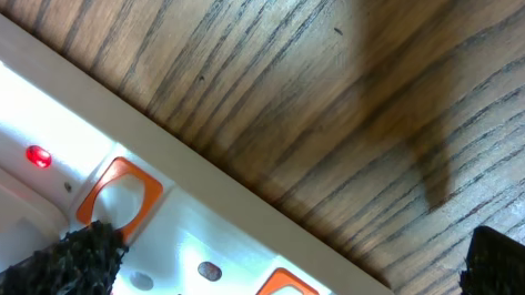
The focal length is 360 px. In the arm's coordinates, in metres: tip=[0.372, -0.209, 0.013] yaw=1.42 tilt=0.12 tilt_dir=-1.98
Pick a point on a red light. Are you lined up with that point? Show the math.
Red light: at (38, 155)
Going straight down, the gripper lands at: (303, 191)
Gap right in the image ≈ -0.069 m
Gap up in the image ≈ 0.021 m
Image right, in the arm's axes = (cos(yaw), sin(yaw)) = (cos(1.42), sin(1.42)) = (0.150, 0.989)
Image up, in the arm's axes = (-sin(yaw), cos(yaw)) = (-0.989, 0.150)
Move = gap right · image right + gap up · image up = -0.069 · (0.150, 0.989) + 0.021 · (-0.989, 0.150) = (-0.031, -0.065) m
New position = tip + move = (0.372, -0.209) + (-0.031, -0.065) = (0.341, -0.274) m
Length of the move = √((-0.031)² + (-0.065)²) = 0.072 m
Lined up (within 0.02 m)? 0.072 ≥ 0.02, so no
